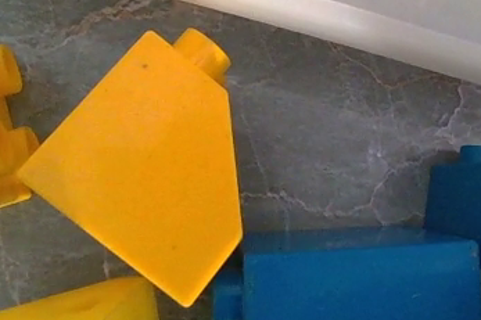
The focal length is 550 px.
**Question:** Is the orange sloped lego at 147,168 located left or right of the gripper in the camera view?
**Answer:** left

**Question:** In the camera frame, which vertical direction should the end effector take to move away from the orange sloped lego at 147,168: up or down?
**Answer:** down

